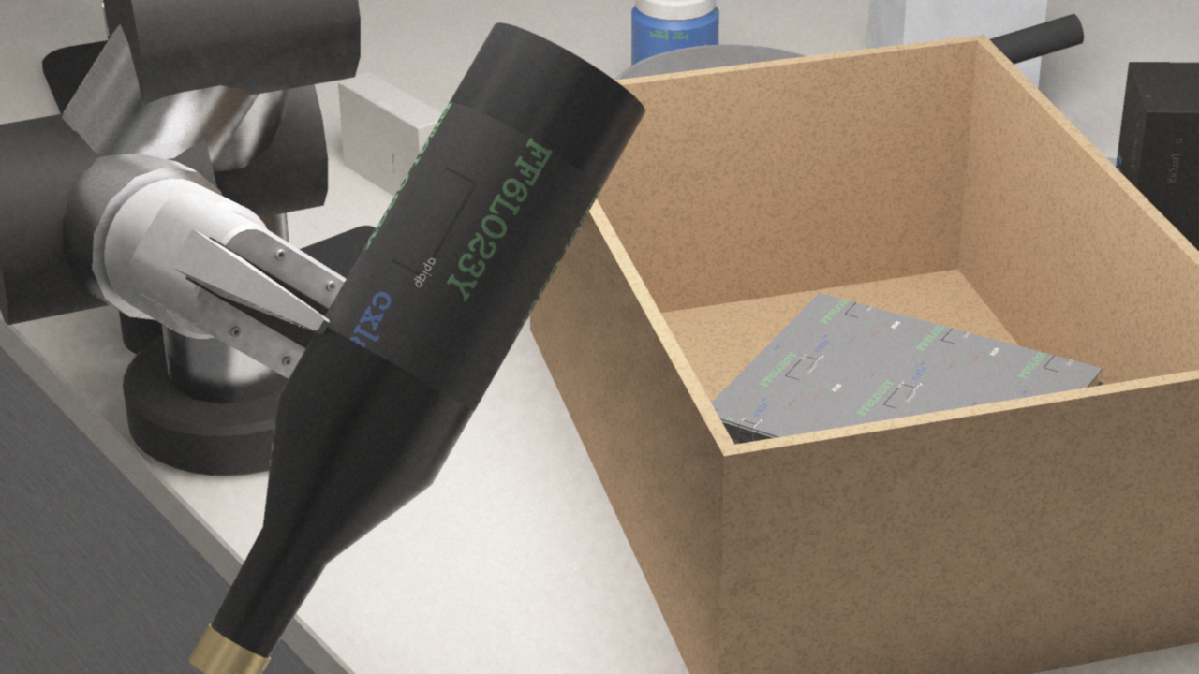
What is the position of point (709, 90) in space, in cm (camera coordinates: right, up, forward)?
(6.8, 15.2, 141.6)

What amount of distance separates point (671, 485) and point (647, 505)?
0.06 m

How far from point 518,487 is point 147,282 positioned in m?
0.35

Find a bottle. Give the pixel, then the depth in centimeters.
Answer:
[424, 320], 95.1 centimeters

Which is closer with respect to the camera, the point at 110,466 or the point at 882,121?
the point at 882,121

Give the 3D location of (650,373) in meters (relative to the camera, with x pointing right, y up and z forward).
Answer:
(0.026, -0.019, 1.180)

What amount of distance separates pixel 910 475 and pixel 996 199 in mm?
402

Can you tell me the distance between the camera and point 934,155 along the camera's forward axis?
1.49m

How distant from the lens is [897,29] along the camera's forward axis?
1684 millimetres

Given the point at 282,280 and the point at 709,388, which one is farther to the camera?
the point at 709,388

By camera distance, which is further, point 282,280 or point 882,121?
point 882,121

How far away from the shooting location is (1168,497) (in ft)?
3.77

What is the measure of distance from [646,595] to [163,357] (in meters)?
0.35

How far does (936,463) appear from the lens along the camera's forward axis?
109.9 centimetres

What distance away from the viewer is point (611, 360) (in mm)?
1264

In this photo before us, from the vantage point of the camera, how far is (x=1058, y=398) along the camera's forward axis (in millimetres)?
1101

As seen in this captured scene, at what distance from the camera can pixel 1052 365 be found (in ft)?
4.07

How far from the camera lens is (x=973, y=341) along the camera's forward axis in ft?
4.17
